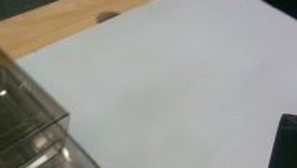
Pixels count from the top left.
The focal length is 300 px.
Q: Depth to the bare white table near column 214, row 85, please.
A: 0.392 m
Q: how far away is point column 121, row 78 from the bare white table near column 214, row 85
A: 0.118 m
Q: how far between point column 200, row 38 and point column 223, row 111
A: 0.132 m
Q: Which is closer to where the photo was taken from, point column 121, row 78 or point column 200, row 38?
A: Point column 121, row 78
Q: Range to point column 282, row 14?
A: 0.562 m
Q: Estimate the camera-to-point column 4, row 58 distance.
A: 0.192 m
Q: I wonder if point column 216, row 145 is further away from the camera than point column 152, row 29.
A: No
